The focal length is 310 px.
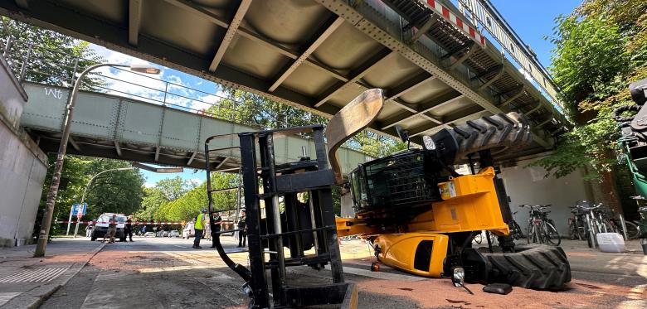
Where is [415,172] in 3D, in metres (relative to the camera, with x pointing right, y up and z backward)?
(1.47, -0.29, -4.87)

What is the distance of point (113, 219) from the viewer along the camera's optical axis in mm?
18094

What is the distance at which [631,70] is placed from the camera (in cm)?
953

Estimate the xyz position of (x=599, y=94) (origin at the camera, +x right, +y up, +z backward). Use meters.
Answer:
(8.97, 1.94, -9.98)

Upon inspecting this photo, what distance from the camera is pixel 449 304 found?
3.20 meters

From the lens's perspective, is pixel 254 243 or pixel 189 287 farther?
pixel 189 287

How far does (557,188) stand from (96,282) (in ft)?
55.3

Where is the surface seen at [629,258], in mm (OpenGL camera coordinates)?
(6464, -2210, -6492)

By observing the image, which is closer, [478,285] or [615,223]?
[478,285]

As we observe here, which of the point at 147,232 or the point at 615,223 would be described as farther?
the point at 147,232

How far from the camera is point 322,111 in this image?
23.5ft

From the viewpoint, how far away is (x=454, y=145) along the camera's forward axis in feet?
14.4

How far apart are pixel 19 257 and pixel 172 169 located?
4.91m

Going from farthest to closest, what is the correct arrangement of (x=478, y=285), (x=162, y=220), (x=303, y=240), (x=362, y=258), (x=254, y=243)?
(x=162, y=220), (x=362, y=258), (x=478, y=285), (x=303, y=240), (x=254, y=243)

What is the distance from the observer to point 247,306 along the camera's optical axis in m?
3.00

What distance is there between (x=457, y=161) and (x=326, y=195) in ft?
9.07

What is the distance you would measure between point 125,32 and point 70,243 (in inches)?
548

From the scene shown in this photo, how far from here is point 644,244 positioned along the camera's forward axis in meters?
6.95

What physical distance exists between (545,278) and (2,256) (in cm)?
1035

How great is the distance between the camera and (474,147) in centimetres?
429

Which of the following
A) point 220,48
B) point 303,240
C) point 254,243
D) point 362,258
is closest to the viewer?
point 254,243

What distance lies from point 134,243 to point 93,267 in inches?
556

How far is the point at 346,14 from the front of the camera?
429cm
